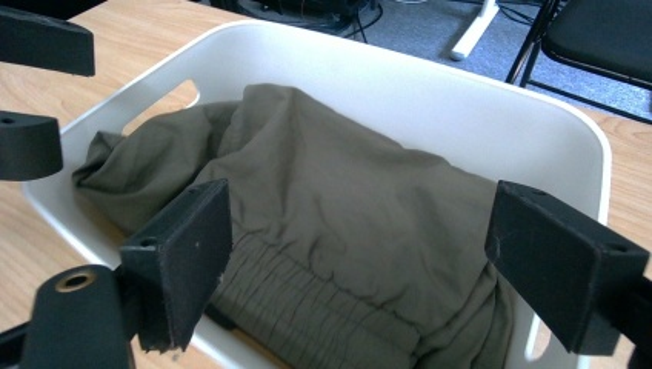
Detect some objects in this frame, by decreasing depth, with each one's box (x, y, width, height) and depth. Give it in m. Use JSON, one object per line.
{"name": "black folding chair", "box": [506, 0, 146, 123], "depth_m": 0.676}
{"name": "white plastic basket", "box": [25, 22, 585, 347], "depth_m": 0.220}
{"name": "olive green cloth", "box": [74, 85, 438, 282], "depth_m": 0.215}

